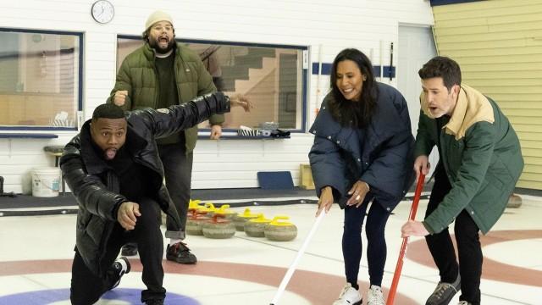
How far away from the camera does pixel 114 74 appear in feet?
36.8

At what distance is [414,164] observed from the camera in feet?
14.7

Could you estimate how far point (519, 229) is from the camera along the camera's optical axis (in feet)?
27.2

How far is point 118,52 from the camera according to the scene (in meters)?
11.3

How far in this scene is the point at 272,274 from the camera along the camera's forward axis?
559 centimetres

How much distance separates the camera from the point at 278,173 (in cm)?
1239

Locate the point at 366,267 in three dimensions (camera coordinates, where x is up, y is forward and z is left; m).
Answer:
(-0.75, 5.86, -0.63)

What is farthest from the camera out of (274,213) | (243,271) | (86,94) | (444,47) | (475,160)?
(444,47)

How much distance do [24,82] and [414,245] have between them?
5.92 metres

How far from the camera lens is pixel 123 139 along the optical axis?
4180mm

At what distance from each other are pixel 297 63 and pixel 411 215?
330 inches

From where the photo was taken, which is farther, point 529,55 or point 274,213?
point 529,55

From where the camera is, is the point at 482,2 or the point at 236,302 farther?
the point at 482,2

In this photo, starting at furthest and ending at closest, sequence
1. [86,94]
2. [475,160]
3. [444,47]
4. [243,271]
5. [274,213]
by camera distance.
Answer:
[444,47] > [86,94] > [274,213] > [243,271] > [475,160]

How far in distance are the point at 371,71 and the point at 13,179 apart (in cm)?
719

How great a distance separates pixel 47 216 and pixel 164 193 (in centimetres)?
458

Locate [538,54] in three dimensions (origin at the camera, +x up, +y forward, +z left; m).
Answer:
(1.29, 11.72, -3.51)

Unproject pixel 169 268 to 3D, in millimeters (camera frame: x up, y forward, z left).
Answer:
(-745, 5703, 647)

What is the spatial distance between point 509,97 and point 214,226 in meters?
6.56

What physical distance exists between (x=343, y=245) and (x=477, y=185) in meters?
0.85

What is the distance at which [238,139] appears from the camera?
12086 millimetres

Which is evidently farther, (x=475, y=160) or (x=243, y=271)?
(x=243, y=271)

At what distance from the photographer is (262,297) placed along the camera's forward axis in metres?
4.86
